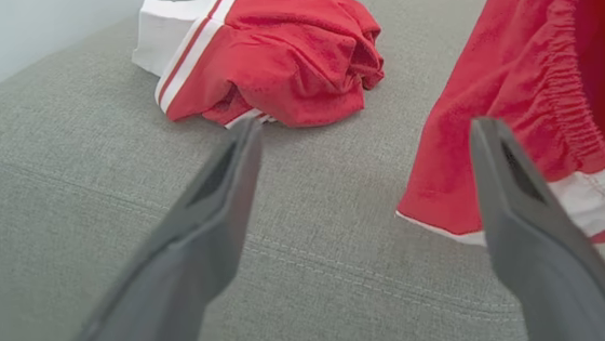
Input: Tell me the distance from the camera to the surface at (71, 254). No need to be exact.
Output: About 0.40 m
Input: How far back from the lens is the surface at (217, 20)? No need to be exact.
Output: About 0.38 m
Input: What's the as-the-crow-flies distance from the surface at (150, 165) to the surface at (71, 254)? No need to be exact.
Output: About 0.09 m
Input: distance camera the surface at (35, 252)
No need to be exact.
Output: About 0.41 m
